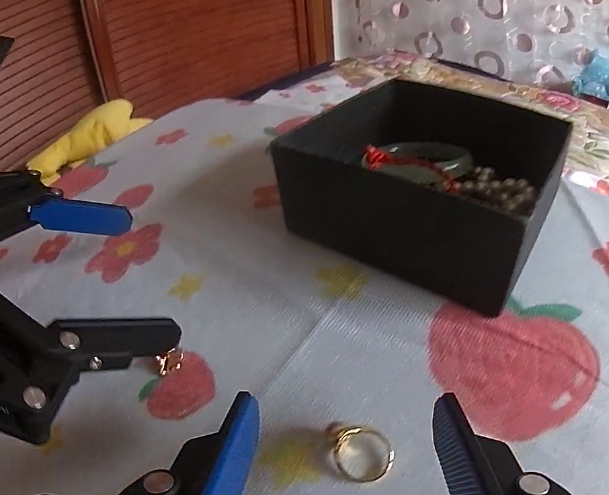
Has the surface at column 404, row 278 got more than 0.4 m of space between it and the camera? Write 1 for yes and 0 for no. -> 0
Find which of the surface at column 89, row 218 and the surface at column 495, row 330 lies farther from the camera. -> The surface at column 89, row 218
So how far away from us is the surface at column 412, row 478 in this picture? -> ~0.123 m
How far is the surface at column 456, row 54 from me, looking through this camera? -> ~1.845 m
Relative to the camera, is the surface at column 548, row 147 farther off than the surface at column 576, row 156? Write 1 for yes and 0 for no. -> 0
